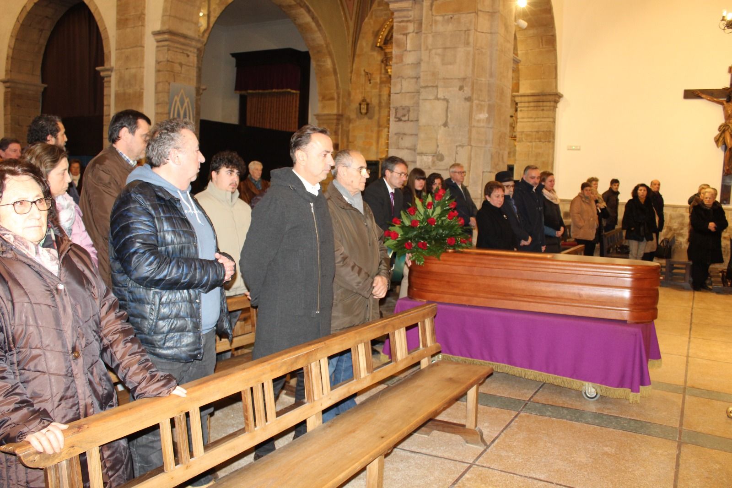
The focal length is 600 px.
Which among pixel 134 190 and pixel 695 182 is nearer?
pixel 134 190

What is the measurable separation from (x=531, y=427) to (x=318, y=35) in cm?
1344

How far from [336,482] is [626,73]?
1179cm

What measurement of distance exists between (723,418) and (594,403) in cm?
78

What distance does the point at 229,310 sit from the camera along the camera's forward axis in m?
3.67

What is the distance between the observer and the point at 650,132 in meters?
11.6

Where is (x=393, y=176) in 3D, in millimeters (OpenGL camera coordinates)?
(247, 611, -5402)

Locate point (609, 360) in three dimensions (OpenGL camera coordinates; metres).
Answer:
(1.62, -0.77, -3.97)

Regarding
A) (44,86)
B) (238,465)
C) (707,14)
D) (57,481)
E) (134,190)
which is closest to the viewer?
(57,481)

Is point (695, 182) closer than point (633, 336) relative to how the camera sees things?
No

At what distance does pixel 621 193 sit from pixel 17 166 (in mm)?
11890

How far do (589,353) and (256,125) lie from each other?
646 inches

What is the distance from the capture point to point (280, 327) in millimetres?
2834

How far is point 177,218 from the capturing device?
2.40 metres

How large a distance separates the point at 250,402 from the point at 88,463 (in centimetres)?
67

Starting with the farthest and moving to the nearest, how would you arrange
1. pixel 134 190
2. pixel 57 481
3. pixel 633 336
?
pixel 633 336 → pixel 134 190 → pixel 57 481

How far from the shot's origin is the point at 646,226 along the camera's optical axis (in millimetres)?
9789

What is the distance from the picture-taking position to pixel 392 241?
456 cm

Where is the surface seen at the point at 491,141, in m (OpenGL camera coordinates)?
(1.55, 1.27, -7.38)

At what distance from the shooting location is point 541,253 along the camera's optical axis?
4414mm

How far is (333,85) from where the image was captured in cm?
1577

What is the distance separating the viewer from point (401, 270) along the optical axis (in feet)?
18.9

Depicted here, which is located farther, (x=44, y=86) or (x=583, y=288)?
(x=44, y=86)
